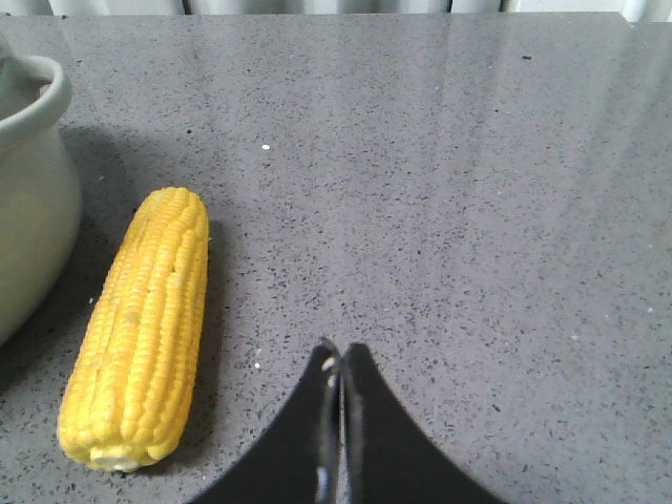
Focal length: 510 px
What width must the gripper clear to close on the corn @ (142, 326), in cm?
5.0 centimetres
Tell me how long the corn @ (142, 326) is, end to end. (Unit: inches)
6.0 inches
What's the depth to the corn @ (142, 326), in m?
0.226 metres
